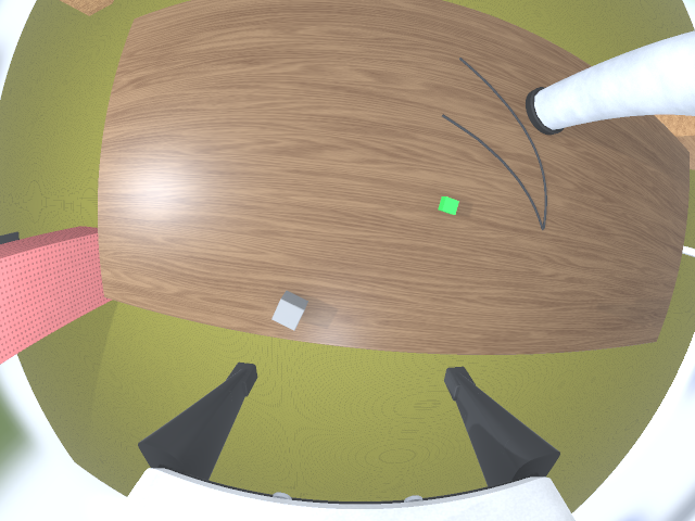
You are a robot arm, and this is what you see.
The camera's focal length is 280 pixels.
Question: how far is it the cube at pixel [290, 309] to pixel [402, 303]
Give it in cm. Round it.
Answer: approx. 18 cm

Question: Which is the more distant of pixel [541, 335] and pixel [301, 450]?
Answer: pixel [301, 450]

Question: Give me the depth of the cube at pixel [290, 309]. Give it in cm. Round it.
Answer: approx. 41 cm

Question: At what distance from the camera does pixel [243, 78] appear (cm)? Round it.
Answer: approx. 37 cm

